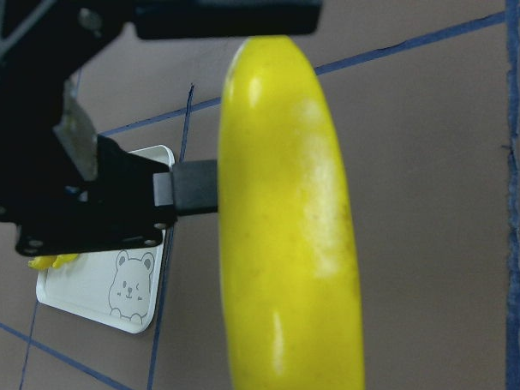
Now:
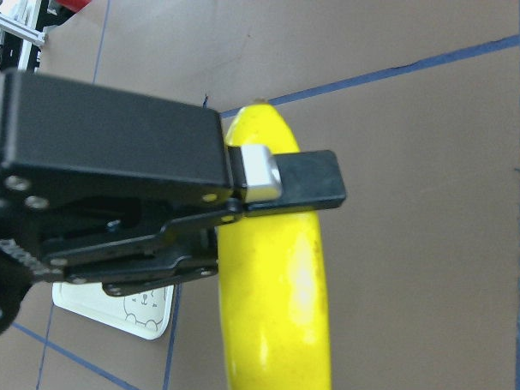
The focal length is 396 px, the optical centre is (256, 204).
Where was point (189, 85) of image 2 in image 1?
[175, 75]
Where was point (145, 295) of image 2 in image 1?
[129, 288]
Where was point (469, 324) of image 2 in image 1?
[457, 305]
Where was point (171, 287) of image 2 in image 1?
[157, 277]
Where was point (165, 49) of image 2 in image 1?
hidden
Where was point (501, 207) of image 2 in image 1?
[489, 185]
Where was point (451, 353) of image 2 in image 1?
[439, 336]
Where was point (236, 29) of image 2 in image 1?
hidden
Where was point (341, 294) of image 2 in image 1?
hidden
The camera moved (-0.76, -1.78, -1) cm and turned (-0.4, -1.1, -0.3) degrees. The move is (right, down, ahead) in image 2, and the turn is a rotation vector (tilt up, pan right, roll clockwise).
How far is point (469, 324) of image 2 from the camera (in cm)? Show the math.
Same point in image 1: (457, 305)
Lens distortion: small
Corrected for the turn = (457, 305) rotated by (0.4, 1.1, 0.3) degrees = (466, 304)
Parallax in y = 304 - 324 = -20 px
Pixels from centre = 304 - 204 = 100 px
Depth = (focal length · move down - pixels from centre · move ahead) / parallax = (396 · (-1.78) - 100 · (-1)) / (-20) = (-704.88 - (-100)) / (-20) = -604.88 / (-20) = 30.2 cm
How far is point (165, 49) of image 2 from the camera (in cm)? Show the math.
Same point in image 1: hidden, so can't triangulate
Estimated depth ≈ 69.2 cm
